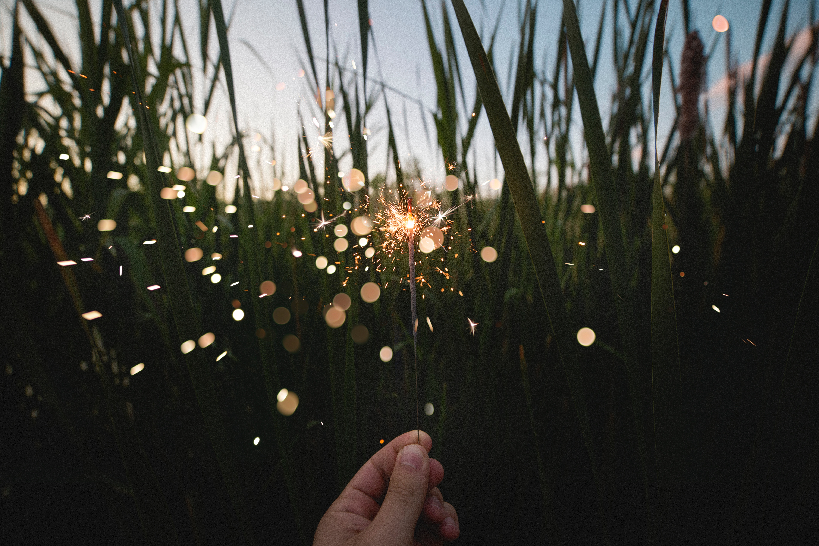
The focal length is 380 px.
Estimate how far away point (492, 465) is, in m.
0.449
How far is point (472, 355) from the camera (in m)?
0.499
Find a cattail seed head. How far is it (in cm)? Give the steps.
Position in the image: (690, 83)
Opposite edges: (687, 139), (694, 30)
Size in pixels = sqrt((694 - 687)^2 + (139 - 30)^2) = 109 px
True size: about 16.0 cm
Depth = focal length * true size / size in pixels = 380 * 16.0 / 109 = 55.8 cm
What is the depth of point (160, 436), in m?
0.486
